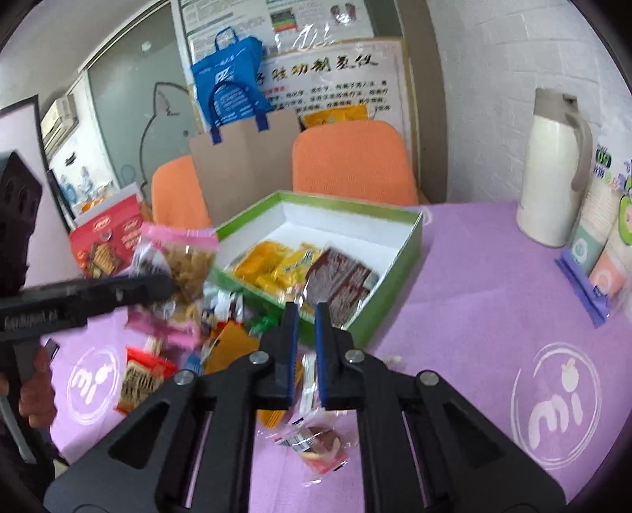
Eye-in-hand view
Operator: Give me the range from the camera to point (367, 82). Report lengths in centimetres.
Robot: Approx. 77.7 cm.
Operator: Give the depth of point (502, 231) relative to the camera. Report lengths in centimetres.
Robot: Approx. 31.9 cm.
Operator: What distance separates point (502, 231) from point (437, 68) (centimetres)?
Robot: Approx. 78.8 cm.
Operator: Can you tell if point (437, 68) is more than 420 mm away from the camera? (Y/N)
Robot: Y.
